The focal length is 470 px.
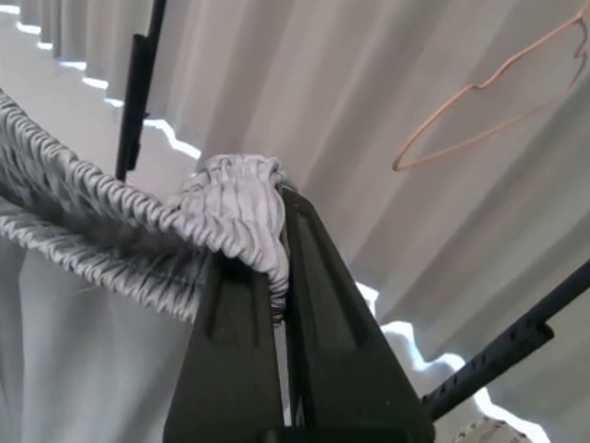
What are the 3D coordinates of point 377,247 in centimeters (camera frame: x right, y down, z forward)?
(24.2, 7.9, 145.7)

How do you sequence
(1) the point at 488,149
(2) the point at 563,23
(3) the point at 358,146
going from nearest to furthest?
(2) the point at 563,23, (1) the point at 488,149, (3) the point at 358,146

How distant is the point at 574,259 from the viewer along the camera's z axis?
1162 millimetres

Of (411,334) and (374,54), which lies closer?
(374,54)

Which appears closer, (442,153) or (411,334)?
(442,153)

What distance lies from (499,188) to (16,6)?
215.8cm

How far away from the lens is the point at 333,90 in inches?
52.84

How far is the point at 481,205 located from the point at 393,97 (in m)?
0.353

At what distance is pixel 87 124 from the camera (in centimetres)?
166.9

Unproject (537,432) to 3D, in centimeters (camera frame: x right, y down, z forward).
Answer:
(67.2, 59.1, 140.6)

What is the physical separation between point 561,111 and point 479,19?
26.4 centimetres

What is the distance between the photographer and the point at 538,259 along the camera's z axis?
118.9 cm

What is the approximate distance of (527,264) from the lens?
1.207m

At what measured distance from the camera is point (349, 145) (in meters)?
1.380

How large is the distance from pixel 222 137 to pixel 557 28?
3.299ft

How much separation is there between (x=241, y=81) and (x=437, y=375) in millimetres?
1083

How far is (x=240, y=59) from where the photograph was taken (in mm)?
1456

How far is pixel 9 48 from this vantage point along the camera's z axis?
5.993 feet

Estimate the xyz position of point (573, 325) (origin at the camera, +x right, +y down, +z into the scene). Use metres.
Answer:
(0.669, 0.253, 1.229)

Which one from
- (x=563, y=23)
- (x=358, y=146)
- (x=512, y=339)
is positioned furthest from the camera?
(x=358, y=146)

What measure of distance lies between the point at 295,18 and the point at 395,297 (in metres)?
0.868

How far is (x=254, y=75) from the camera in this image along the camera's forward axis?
147.2 centimetres

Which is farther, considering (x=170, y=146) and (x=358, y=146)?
(x=170, y=146)
